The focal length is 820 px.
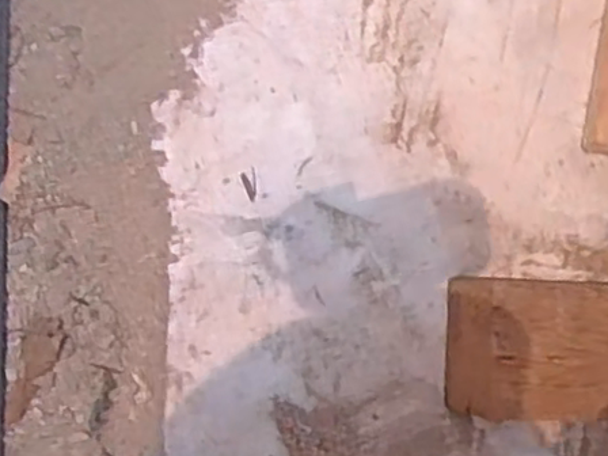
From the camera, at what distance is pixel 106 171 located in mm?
381

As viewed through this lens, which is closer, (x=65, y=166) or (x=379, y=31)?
(x=65, y=166)

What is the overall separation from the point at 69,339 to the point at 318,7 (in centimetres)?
20.2

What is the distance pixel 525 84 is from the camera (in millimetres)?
437

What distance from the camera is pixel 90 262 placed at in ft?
1.24

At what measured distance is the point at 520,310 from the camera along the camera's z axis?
376mm

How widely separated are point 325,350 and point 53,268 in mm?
137

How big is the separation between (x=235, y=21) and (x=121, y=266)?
131 mm

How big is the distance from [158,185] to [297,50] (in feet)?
0.32

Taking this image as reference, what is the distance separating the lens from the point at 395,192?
1.367 feet

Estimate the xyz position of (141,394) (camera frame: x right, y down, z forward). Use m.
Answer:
(-0.077, 0.079, 0.383)

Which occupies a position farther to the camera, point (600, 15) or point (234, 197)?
point (600, 15)

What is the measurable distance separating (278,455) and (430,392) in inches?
3.27

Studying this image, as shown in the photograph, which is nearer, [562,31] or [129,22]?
[129,22]

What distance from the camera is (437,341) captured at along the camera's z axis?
418 mm

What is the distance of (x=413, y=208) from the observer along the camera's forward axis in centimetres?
41.9

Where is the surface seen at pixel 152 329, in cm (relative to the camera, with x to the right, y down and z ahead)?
(-7.3, 4.8, 38.6)

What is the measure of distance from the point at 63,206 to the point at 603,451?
11.87 inches

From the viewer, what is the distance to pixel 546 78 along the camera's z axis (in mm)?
440

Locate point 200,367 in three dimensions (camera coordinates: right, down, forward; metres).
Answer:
(-0.050, 0.067, 0.390)

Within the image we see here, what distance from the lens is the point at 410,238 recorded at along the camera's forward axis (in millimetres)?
418
